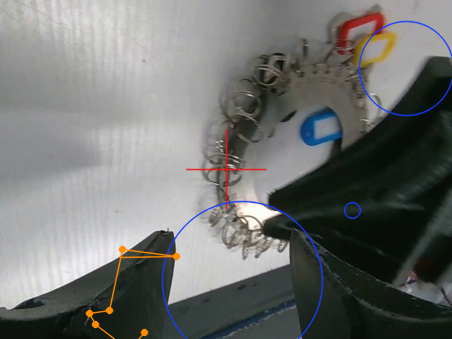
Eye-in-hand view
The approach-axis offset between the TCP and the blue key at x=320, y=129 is 12.3cm.
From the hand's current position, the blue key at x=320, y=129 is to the right.
